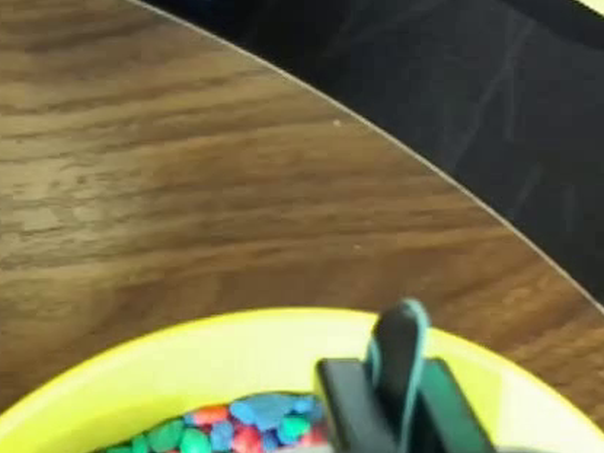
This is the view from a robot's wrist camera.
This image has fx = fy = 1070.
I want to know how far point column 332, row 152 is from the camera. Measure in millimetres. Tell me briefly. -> Point column 332, row 152 appears at a camera distance of 267 mm.
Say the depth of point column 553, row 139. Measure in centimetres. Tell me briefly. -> The camera is separated from point column 553, row 139 by 153.3 cm.
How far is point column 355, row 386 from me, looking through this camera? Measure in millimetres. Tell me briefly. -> Point column 355, row 386 is at a depth of 156 mm.
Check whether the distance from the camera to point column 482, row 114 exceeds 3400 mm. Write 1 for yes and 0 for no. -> 0
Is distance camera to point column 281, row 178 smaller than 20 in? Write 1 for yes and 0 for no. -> 1
